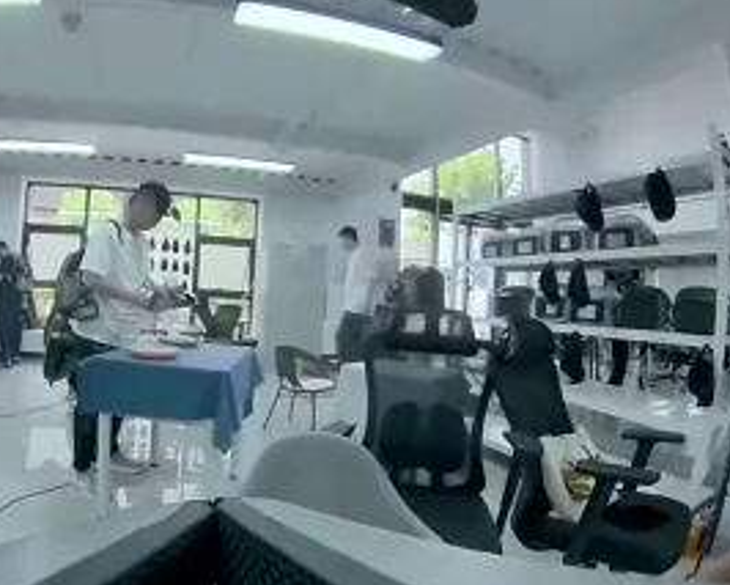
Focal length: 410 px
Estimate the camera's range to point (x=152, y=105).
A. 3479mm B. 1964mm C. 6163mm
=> A.
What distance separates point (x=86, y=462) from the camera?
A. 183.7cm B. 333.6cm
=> A.
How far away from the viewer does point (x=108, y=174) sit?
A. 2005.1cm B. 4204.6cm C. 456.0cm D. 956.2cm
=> C.
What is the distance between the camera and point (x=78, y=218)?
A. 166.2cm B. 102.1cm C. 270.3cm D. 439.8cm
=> D.
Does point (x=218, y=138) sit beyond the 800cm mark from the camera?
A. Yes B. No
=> B.
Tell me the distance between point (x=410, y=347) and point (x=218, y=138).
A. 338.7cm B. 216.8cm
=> A.
